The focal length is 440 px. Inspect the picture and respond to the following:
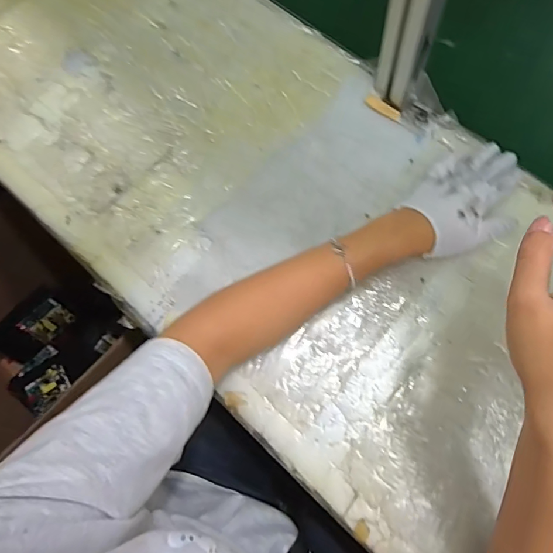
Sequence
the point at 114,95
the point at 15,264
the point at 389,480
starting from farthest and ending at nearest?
the point at 15,264 > the point at 114,95 > the point at 389,480

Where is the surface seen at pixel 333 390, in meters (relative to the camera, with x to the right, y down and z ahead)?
(0.059, 0.114, 0.450)

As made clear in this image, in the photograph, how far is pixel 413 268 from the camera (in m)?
0.474

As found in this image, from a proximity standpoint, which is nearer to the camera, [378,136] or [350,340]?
[350,340]

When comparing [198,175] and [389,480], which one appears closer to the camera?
[389,480]

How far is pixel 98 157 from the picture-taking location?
22.06 inches

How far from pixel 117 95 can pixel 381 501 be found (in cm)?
57.1

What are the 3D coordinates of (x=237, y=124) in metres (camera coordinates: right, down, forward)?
(-0.047, -0.190, 0.549)

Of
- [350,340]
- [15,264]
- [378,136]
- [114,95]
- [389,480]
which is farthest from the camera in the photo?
[15,264]

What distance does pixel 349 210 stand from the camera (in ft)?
1.646

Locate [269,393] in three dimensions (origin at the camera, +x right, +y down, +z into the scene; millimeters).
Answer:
(-5, 117, 453)

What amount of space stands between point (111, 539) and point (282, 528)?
0.936 feet

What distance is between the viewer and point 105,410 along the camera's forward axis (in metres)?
0.326

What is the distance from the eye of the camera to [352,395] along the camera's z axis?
0.446m

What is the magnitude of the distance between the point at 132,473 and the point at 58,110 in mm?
485

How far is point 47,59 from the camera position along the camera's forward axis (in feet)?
1.990

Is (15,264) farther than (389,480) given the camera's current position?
Yes

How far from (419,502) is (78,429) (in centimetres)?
30.4

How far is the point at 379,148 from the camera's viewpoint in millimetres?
520

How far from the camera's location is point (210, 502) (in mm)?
518

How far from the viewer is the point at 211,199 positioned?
20.54 inches

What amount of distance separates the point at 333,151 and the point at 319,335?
221mm

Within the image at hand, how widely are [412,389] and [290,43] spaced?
46.0cm
